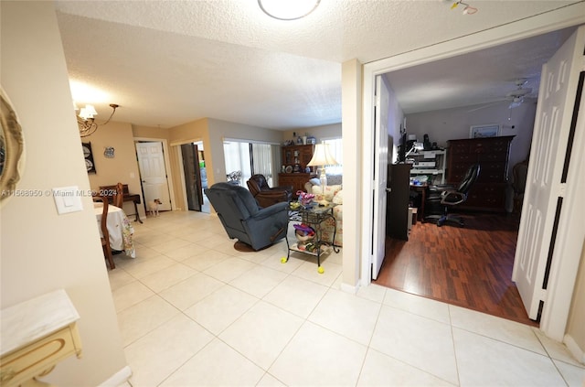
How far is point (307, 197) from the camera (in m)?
2.605
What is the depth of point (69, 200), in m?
1.024
